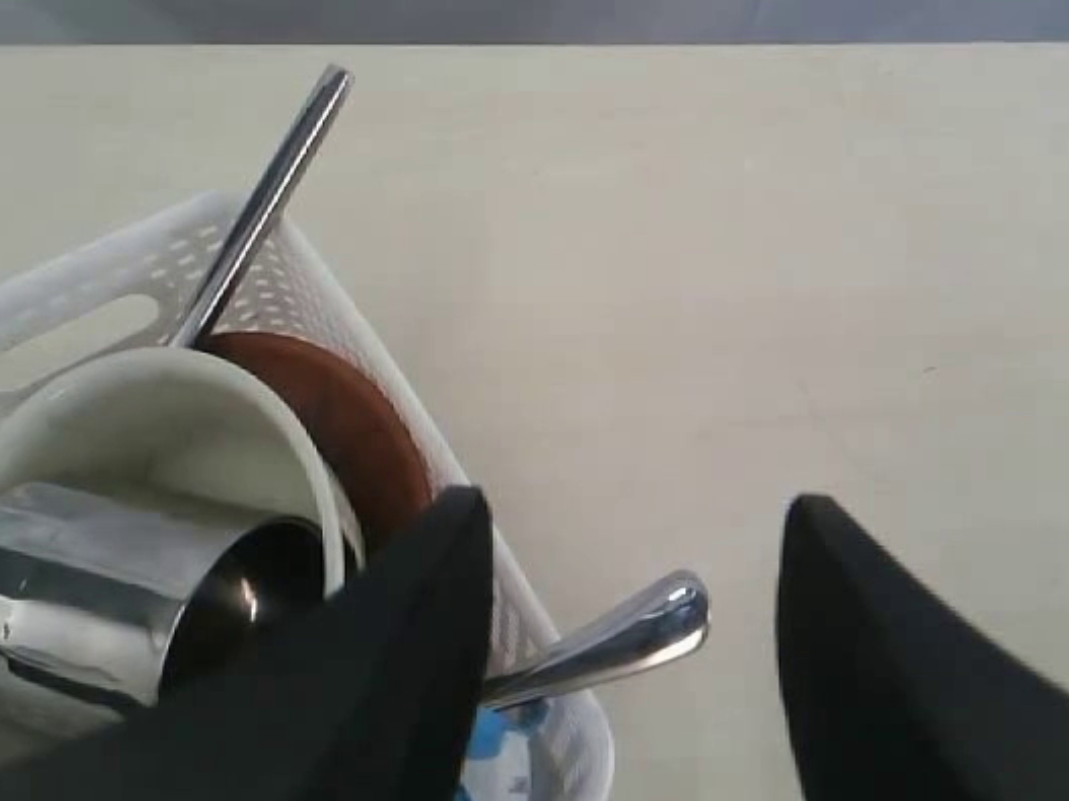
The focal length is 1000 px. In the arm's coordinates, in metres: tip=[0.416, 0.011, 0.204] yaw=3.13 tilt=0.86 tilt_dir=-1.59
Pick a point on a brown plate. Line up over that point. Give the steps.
Brown plate: at (341, 434)
Going straight down, the gripper lands at: (599, 720)
Offset right in the picture ≈ -0.076 m
Offset up in the picture ≈ 0.079 m
Picture right, in the arm's axes = (cos(yaw), sin(yaw)) = (cos(3.13), sin(3.13)) = (-1.000, 0.012)
Picture up, in the arm's axes = (-sin(yaw), cos(yaw)) = (-0.012, -1.000)
Move = offset right * picture right + offset up * picture up = -0.076 * (-1.000, 0.012) + 0.079 * (-0.012, -1.000) = (0.075, -0.080) m
Target = tip + move = (0.416, 0.011) + (0.075, -0.080) = (0.491, -0.069) m
Length of the move = sqrt(0.075^2 + (-0.080)^2) = 0.110 m
Lined up before moving (within 0.02 m)? 0.110 >= 0.02, so no
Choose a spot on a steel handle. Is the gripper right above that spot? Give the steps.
Steel handle: at (615, 639)
Going straight down, the gripper lands at: (599, 720)
Offset right in the picture ≈ 0.003 m
Offset up in the picture ≈ 0.013 m
Picture right, in the arm's axes = (cos(yaw), sin(yaw)) = (cos(3.13), sin(3.13)) = (-1.000, 0.012)
Picture up, in the arm's axes = (-sin(yaw), cos(yaw)) = (-0.012, -1.000)
Move = offset right * picture right + offset up * picture up = 0.003 * (-1.000, 0.012) + 0.013 * (-0.012, -1.000) = (-0.003, -0.013) m
Target = tip + move = (0.416, 0.011) + (-0.003, -0.013) = (0.413, -0.002) m
Length of the move = sqrt((-0.003)^2 + (-0.013)^2) = 0.013 m
Lined up (within 0.02 m)? 0.013 < 0.02, so yes
